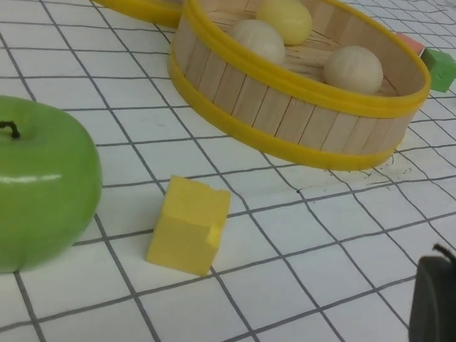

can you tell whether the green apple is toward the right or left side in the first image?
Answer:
left
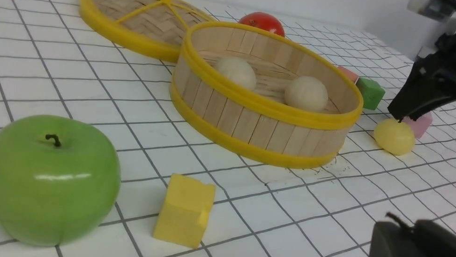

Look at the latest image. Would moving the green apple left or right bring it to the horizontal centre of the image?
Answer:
right
